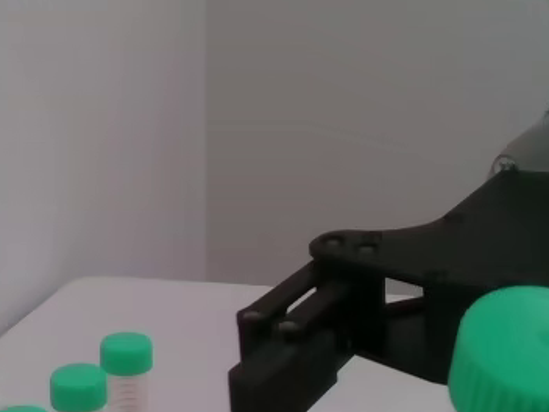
### So how far away from us is point x=492, y=127 in this picture, in cm?
110.2cm

### What depth would a depth sensor at the camera report for point x=442, y=47, in cm?
109.1cm

### How far from the camera would you say point x=228, y=275 is, in cm?
122.0cm

### I'd like the distance from the camera to point x=220, y=172. Use cm.
118.5cm

